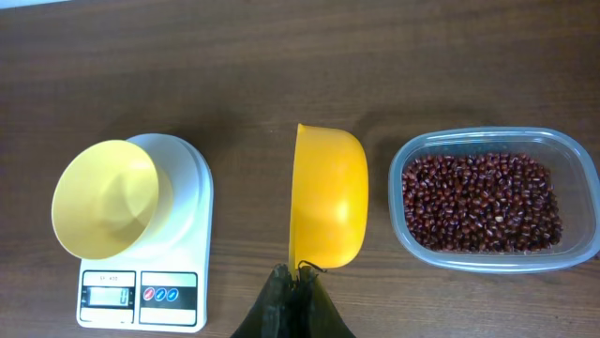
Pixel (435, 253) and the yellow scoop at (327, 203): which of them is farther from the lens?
pixel (435, 253)

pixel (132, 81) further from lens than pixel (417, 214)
yes

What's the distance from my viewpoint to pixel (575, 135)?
12.8 inches

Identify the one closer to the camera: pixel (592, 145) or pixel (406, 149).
pixel (406, 149)

